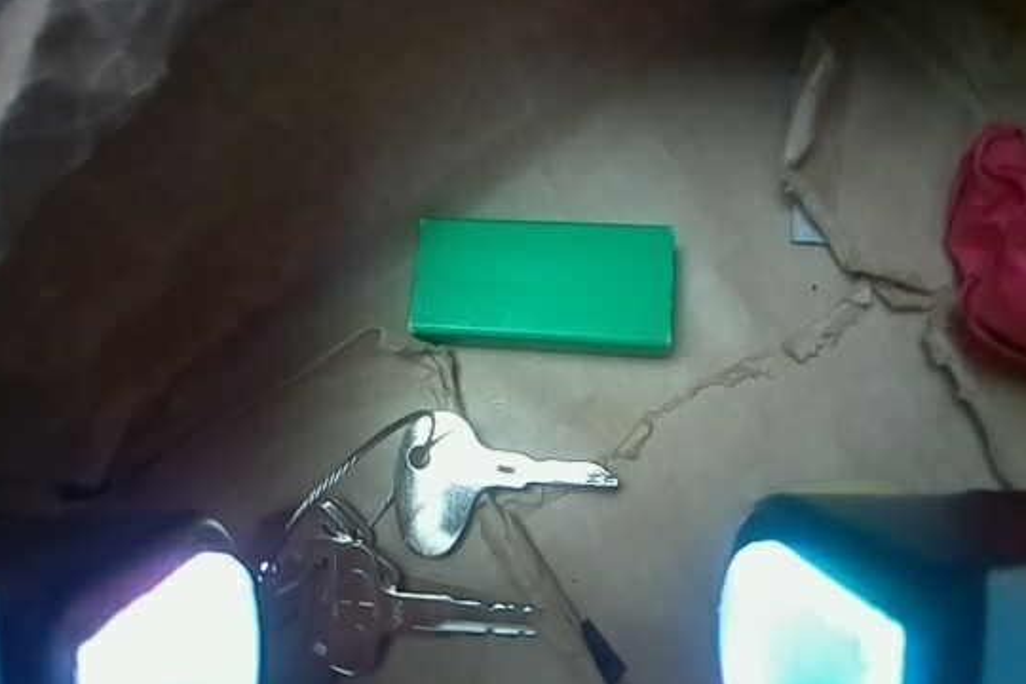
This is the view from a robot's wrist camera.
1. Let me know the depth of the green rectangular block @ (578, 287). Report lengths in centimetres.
The scene depth at the green rectangular block @ (578, 287) is 14.4 centimeters.
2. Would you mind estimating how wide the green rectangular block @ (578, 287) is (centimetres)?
The real width of the green rectangular block @ (578, 287) is roughly 2.9 centimeters.
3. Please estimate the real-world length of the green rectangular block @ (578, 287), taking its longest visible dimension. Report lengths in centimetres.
Lengthwise, the green rectangular block @ (578, 287) comes in at around 6.0 centimeters.
